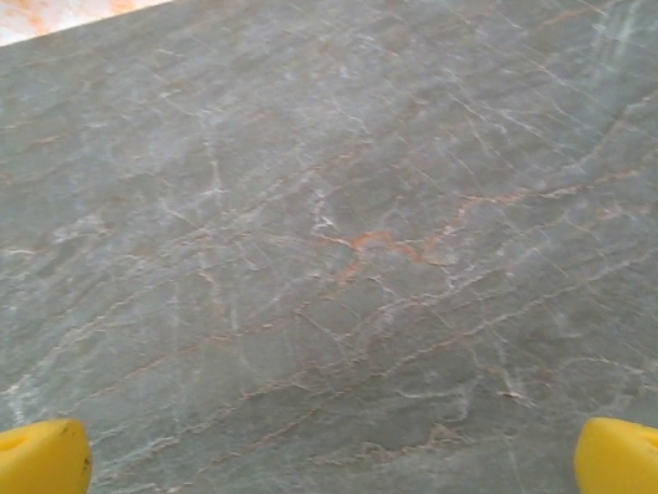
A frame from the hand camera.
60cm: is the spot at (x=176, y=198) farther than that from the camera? No
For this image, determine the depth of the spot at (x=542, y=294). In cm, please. Approx. 17.5cm
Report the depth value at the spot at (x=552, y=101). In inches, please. Approx. 9.1in
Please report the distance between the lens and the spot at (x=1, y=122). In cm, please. Approx. 31.3cm
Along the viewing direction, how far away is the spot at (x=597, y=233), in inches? Approx. 7.3in
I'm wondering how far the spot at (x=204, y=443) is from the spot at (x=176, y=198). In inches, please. Approx. 4.8in
